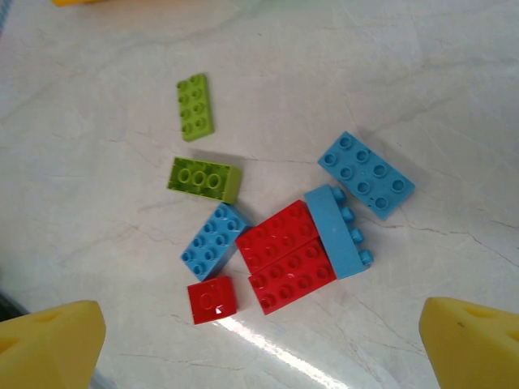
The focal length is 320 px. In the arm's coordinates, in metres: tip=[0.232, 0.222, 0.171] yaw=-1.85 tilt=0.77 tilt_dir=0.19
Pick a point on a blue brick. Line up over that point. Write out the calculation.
Blue brick: at (336, 231)
Where the gripper would land: (345, 283)
Gap right in the image ≈ 0.001 m
Gap up in the image ≈ 0.036 m
Image right, in the arm's axes = (cos(yaw), sin(yaw)) = (cos(-1.85), sin(-1.85)) = (-0.276, -0.961)
Image up, in the arm's axes = (-sin(yaw), cos(yaw)) = (0.961, -0.276)
Move = gap right · image right + gap up · image up = 0.001 · (-0.276, -0.961) + 0.036 · (0.961, -0.276) = (0.034, -0.011) m
Goal = tip + move = (0.232, 0.222) + (0.034, -0.011) = (0.266, 0.211) m
Length of the move = √(0.034² + (-0.011)²) = 0.036 m
Lined up before moving (within 0.02 m)? 0.036 ≥ 0.02, so no
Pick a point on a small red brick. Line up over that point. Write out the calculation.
Small red brick: at (212, 297)
Where the gripper would land: (345, 283)
Gap right in the image ≈ -0.103 m
Gap up in the image ≈ -0.012 m
Image right, in the arm's axes = (cos(yaw), sin(yaw)) = (cos(-1.85), sin(-1.85)) = (-0.276, -0.961)
Image up, in the arm's axes = (-sin(yaw), cos(yaw)) = (0.961, -0.276)
Move = gap right · image right + gap up · image up = -0.103 · (-0.276, -0.961) + (-0.012) · (0.961, -0.276) = (0.017, 0.102) m
Goal = tip + move = (0.232, 0.222) + (0.017, 0.102) = (0.249, 0.324) m
Length of the move = √(0.017² + 0.102²) = 0.103 m
Lined up before moving (within 0.02 m)? 0.103 ≥ 0.02, so no
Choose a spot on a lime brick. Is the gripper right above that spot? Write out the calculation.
Lime brick: at (203, 177)
Where the gripper would land: (345, 283)
Gap right in the image ≈ -0.112 m
Gap up in the image ≈ 0.090 m
Image right, in the arm's axes = (cos(yaw), sin(yaw)) = (cos(-1.85), sin(-1.85)) = (-0.276, -0.961)
Image up, in the arm's axes = (-sin(yaw), cos(yaw)) = (0.961, -0.276)
Move = gap right · image right + gap up · image up = -0.112 · (-0.276, -0.961) + 0.090 · (0.961, -0.276) = (0.117, 0.083) m
Goal = tip + move = (0.232, 0.222) + (0.117, 0.083) = (0.349, 0.305) m
Length of the move = √(0.117² + 0.083²) = 0.143 m
Lined up (within 0.02 m)? 0.143 ≥ 0.02, so no
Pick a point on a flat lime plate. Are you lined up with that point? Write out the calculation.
Flat lime plate: at (195, 105)
Where the gripper would land: (345, 283)
Gap right in the image ≈ -0.128 m
Gap up in the image ≈ 0.165 m
Image right, in the arm's axes = (cos(yaw), sin(yaw)) = (cos(-1.85), sin(-1.85)) = (-0.276, -0.961)
Image up, in the arm's axes = (-sin(yaw), cos(yaw)) = (0.961, -0.276)
Move = gap right · image right + gap up · image up = -0.128 · (-0.276, -0.961) + 0.165 · (0.961, -0.276) = (0.194, 0.077) m
Goal = tip + move = (0.232, 0.222) + (0.194, 0.077) = (0.426, 0.299) m
Length of the move = √(0.194² + 0.077²) = 0.209 m
Lined up (within 0.02 m)? 0.209 ≥ 0.02, so no
